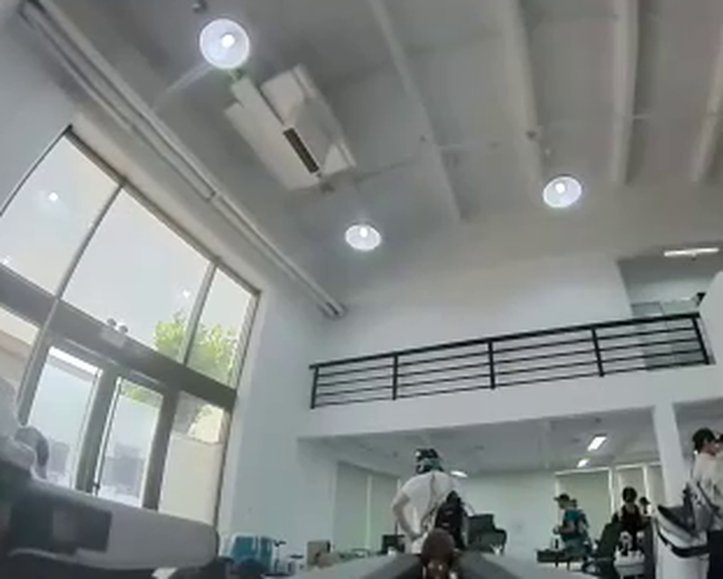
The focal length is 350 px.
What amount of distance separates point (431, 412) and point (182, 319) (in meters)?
3.530

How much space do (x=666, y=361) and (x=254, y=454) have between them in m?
5.605

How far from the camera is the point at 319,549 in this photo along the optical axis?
444.5 centimetres

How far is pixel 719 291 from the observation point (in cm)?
268.6

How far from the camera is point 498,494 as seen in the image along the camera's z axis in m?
4.812

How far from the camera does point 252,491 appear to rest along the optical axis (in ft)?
13.723

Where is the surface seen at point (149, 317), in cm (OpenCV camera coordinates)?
(-255.7, 22.6, 414.0)

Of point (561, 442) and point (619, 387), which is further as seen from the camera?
point (561, 442)

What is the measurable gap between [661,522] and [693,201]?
488.8 cm

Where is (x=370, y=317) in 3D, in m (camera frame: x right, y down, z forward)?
(0.152, 0.464, 6.086)

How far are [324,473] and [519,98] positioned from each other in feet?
20.635

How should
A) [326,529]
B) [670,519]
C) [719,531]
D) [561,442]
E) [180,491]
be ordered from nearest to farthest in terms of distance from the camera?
[719,531]
[670,519]
[180,491]
[561,442]
[326,529]

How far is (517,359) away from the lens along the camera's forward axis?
436.0 centimetres

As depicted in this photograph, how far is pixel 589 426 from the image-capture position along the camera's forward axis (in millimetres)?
3703

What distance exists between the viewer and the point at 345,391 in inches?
214.37

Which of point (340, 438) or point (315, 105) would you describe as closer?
point (315, 105)

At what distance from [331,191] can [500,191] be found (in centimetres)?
267.6

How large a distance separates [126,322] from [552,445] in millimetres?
5857

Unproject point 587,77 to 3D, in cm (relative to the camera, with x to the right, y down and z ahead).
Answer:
(276.8, -302.4, 399.9)

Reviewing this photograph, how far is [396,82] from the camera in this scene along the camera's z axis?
4.503 meters

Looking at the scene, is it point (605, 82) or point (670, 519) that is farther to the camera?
point (605, 82)

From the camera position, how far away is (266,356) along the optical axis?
5203 mm

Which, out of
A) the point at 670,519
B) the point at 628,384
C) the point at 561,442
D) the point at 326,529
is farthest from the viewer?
the point at 326,529
